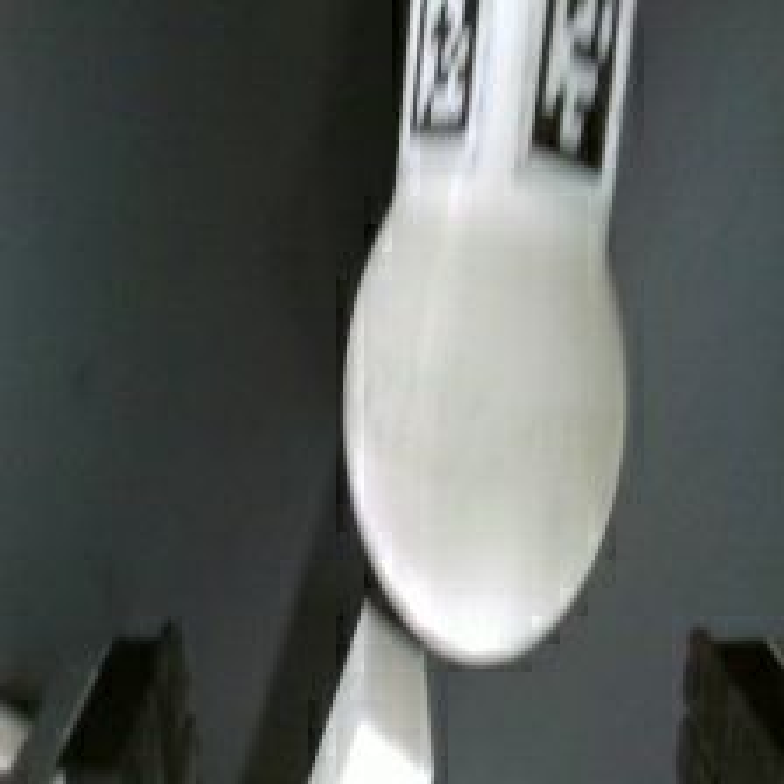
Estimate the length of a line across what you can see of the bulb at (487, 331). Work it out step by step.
Physical span ≈ 5.2 cm
Edge pixels: (352, 329), (622, 333)
Apparent span = √((622 − 352)² + (333 − 329)²) = 270 px
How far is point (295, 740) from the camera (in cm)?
17.3
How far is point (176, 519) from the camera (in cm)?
15.9
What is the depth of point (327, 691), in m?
0.170
